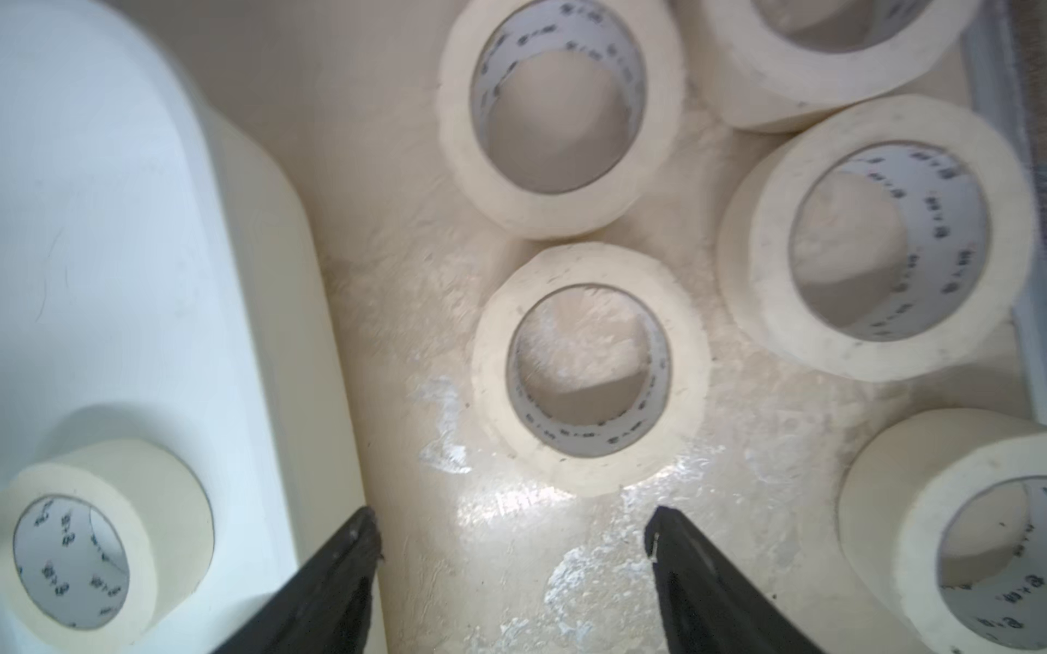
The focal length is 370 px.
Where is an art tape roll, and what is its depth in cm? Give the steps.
Position in the image: (918, 144)
Endpoints: (814, 127), (946, 364)
Size in the image = √((946 - 814)² + (364 - 127)²) = 271 px
Physical size ≈ 11.7 cm
Distance = focal length · physical size / size in the image = 370 · 11.7 / 271 = 16.0 cm
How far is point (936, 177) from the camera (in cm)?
16.7
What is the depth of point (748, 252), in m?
0.17
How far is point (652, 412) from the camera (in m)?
0.18
